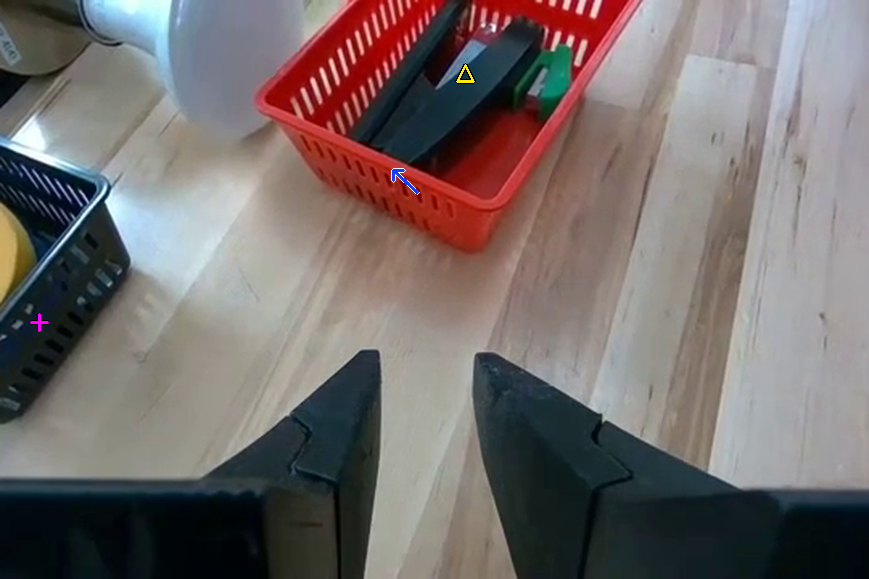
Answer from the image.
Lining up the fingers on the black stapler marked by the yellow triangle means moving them 32 mm to the right and 70 mm up.
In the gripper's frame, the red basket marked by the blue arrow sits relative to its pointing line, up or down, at 31 mm up.
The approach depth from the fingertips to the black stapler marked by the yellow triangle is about 185 mm.
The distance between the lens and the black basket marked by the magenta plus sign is 205 mm.
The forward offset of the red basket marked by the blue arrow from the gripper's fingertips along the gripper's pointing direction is 114 mm.
